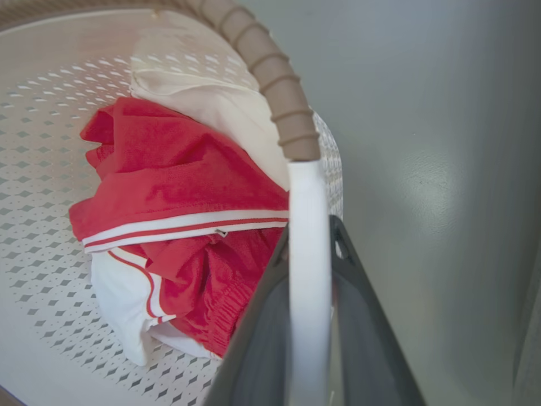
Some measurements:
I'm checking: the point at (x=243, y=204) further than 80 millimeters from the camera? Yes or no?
Yes.

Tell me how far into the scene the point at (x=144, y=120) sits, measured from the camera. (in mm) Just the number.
184

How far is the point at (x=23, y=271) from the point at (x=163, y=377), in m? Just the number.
0.152

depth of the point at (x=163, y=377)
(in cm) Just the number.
19.0

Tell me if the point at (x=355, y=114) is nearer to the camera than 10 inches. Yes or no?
Yes.

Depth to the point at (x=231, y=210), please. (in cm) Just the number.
17.2

